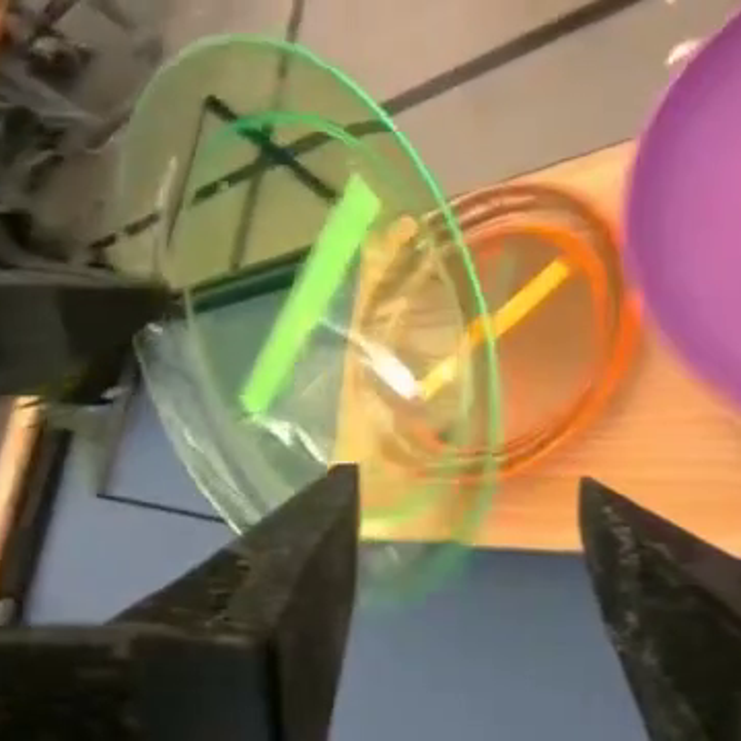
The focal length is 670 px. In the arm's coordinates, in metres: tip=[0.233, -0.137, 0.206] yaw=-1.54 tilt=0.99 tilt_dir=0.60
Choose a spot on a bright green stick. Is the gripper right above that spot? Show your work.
Bright green stick: pixel (355, 213)
Spot straight below the gripper: (687, 567)
Offset right in the image ≈ -0.030 m
Offset up in the image ≈ 0.073 m
Image right, in the arm's axes = (cos(yaw), sin(yaw)) = (cos(-1.54), sin(-1.54)) = (0.031, -1.000)
Image up, in the arm's axes = (-sin(yaw), cos(yaw)) = (1.000, 0.031)
Move = offset right × image right + offset up × image up = -0.030 × (0.031, -1.000) + 0.073 × (1.000, 0.031) = (0.072, 0.032) m
New position = tip + move = (0.233, -0.137) + (0.072, 0.032) = (0.305, -0.105) m
Length of the move = √(0.072² + 0.032²) = 0.079 m
Lined up (within 0.02 m)? 0.079 ≥ 0.02, so no
